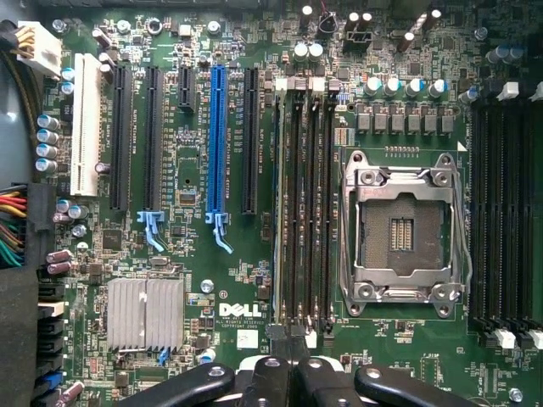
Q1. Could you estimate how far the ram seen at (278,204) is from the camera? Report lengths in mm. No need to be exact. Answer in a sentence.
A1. Its depth is about 206 millimetres.

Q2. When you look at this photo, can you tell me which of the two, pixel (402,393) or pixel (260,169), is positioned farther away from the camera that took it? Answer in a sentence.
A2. Pixel (260,169) is the farther one.

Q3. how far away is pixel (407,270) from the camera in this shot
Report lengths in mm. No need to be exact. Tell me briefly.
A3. About 207 millimetres.

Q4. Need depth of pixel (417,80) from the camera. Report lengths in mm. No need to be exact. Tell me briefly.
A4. 204 millimetres.

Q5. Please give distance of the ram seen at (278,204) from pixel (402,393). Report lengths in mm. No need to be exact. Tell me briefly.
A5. Just about 137 millimetres.

